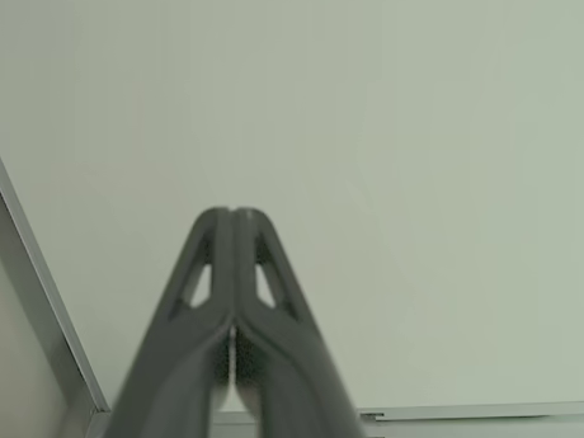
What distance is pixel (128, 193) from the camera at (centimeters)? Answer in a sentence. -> The estimated depth of pixel (128, 193) from the camera is 69.2 cm.
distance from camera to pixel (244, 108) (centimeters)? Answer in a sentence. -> Relative to the camera, pixel (244, 108) sits at a depth of 62.6 cm.
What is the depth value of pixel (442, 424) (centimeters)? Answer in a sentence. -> The distance between the lens and pixel (442, 424) is 89.9 cm.
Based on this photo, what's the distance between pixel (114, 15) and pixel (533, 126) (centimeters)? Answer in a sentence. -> Measured point to point, pixel (114, 15) and pixel (533, 126) are 41.3 cm apart.
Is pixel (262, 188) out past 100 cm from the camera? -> No.
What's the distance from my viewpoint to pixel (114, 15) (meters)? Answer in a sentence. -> Along the camera's viewing axis, pixel (114, 15) is 0.573 m out.
